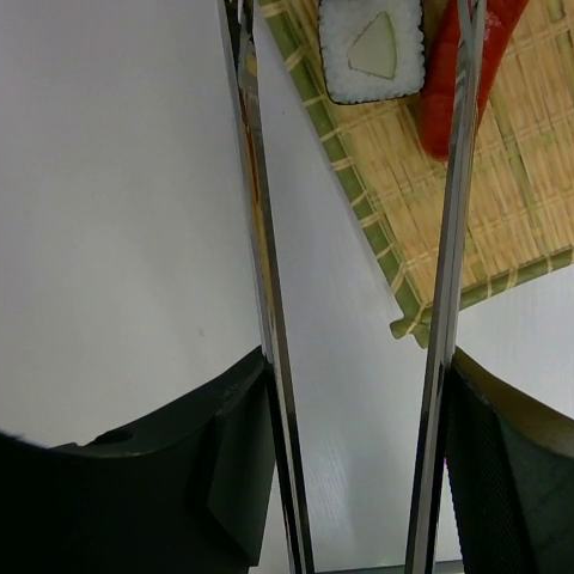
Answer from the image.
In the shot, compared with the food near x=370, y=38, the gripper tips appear lower.
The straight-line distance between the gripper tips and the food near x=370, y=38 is 11.9 centimetres.
